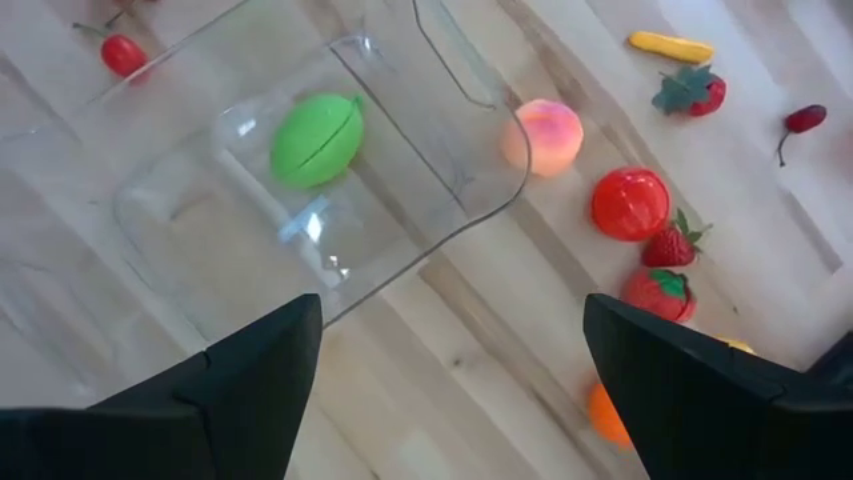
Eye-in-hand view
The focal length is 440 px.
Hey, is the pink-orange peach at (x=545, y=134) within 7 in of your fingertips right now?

no

